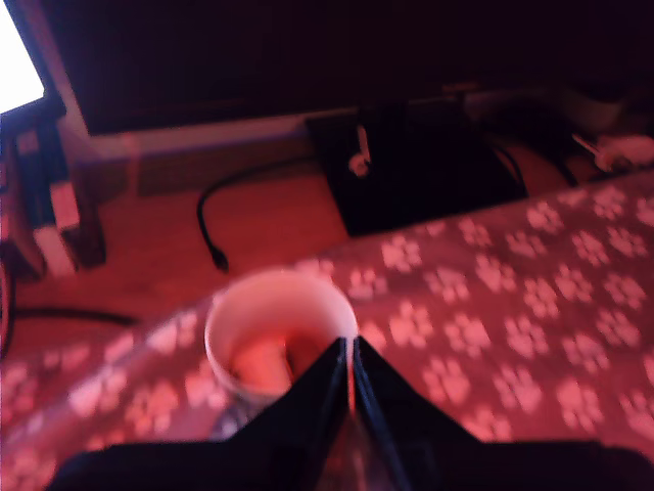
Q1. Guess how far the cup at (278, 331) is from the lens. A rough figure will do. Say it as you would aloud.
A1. Thirty-one centimetres

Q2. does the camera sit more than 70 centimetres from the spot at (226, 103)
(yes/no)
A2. No

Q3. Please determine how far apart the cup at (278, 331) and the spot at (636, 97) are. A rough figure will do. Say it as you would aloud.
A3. Fifty-two centimetres

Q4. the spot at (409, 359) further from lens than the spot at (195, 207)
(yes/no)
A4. No

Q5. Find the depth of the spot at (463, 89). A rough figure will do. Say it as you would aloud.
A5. Thirty-six centimetres

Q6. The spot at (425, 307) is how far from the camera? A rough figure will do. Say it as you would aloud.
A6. Thirty-four centimetres

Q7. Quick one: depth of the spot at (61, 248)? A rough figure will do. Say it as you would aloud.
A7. Thirty-four centimetres

